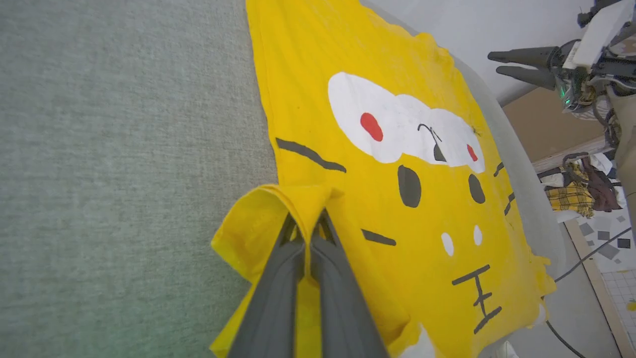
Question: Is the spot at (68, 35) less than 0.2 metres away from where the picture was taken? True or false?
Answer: True.

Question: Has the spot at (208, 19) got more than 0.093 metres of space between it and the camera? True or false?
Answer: True.

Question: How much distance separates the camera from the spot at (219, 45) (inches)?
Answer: Around 5.8 inches.

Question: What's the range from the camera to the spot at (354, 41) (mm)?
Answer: Around 227 millimetres.

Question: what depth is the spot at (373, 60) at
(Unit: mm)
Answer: Around 233 millimetres.

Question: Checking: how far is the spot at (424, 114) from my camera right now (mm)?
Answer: Around 248 millimetres.

